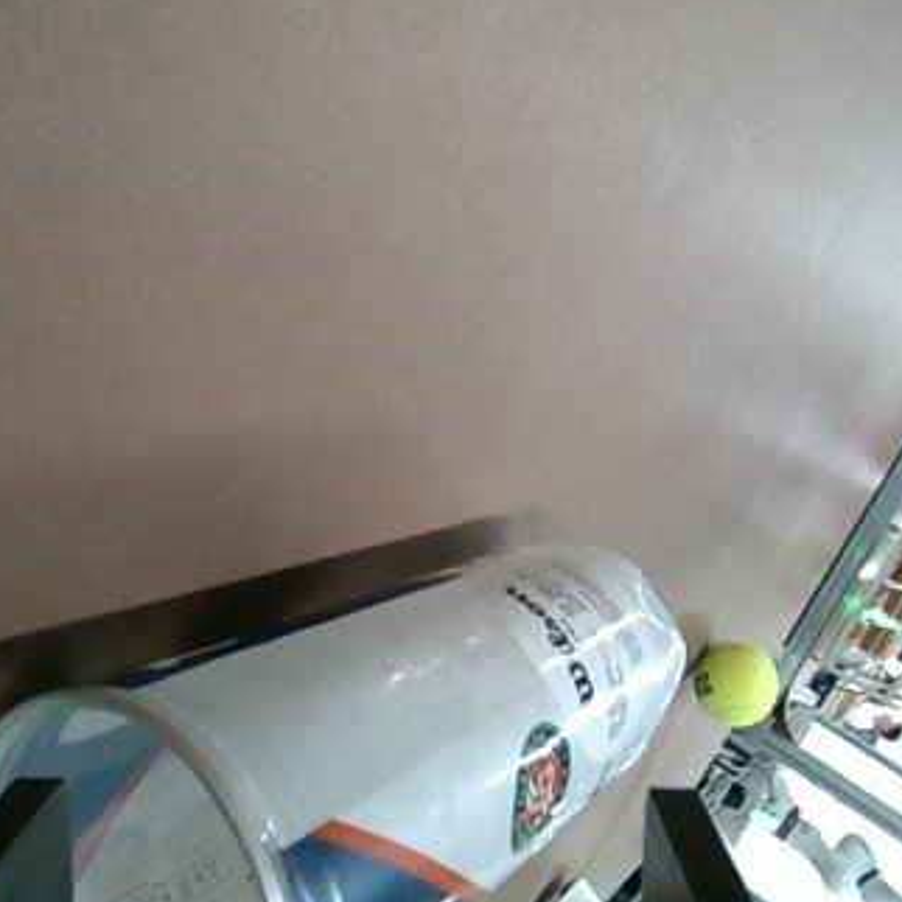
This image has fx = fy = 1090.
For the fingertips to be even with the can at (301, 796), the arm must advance 1.0 centimeters.
